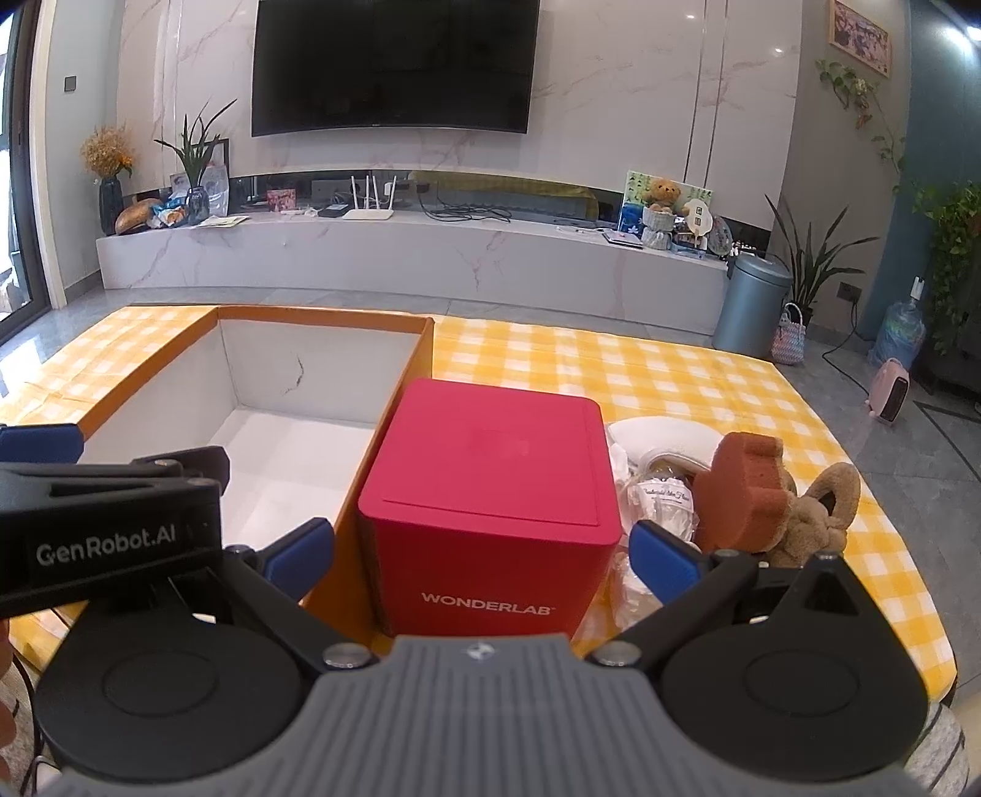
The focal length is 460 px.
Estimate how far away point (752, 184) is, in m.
1.539
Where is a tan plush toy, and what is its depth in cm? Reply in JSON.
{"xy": [815, 515], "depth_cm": 21.9}
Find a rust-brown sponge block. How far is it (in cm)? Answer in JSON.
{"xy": [745, 484], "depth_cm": 21.9}
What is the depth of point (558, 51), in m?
1.343
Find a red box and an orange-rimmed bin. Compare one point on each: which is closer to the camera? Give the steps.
Red box: at (490, 490), depth: about 19.9 cm
Orange-rimmed bin: at (422, 343), depth: about 32.1 cm
Comparison: 19.9 < 32.1
Closer: red box
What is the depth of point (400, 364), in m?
0.370
